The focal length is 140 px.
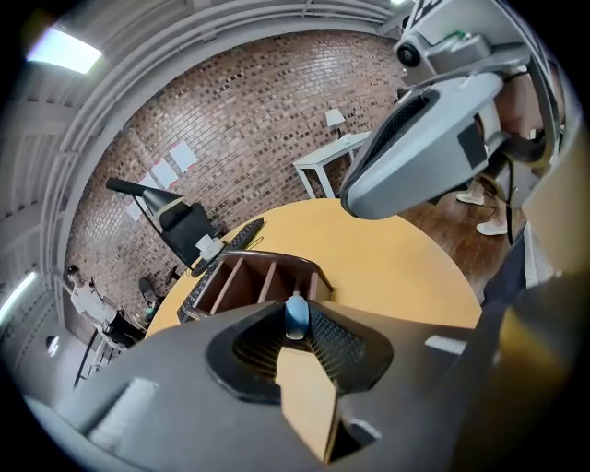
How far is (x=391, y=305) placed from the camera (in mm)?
148

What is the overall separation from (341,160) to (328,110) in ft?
2.28

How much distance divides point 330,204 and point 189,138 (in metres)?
1.68

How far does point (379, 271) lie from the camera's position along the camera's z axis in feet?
0.63

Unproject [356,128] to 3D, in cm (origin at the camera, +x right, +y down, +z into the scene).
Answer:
(86.7, -149.7, 158.9)

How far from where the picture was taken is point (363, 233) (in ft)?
0.87

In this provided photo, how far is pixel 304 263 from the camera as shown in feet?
0.59

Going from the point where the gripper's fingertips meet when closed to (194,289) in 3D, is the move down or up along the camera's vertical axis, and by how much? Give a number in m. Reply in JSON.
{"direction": "down", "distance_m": 0.134}

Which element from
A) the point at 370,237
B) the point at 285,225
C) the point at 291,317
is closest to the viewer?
the point at 291,317

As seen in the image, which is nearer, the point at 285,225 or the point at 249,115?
the point at 285,225

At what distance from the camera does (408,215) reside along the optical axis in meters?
1.19

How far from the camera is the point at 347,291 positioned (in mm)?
196

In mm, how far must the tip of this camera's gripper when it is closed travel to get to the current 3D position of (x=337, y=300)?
110

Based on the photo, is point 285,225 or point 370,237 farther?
point 285,225

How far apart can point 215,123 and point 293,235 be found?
1620mm

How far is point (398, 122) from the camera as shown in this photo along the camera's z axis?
0.210 ft

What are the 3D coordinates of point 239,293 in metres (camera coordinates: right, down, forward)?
(-0.075, 0.081, 0.173)

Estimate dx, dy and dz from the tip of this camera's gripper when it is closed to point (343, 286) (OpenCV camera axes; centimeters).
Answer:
(6.9, 2.9, 9.7)

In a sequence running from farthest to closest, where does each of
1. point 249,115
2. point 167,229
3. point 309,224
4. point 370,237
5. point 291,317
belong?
point 249,115 > point 167,229 > point 309,224 > point 370,237 > point 291,317

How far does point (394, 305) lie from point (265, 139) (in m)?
1.73

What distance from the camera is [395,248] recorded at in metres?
0.20

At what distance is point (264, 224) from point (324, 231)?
0.30m

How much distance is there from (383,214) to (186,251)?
1630 mm

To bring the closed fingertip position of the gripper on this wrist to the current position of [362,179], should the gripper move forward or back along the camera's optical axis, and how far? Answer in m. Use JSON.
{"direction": "back", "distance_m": 0.047}

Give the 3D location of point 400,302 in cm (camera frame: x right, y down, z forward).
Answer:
(13.7, 8.9, 14.4)

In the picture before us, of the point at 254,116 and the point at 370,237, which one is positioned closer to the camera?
the point at 370,237

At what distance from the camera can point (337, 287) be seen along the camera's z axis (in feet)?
0.69
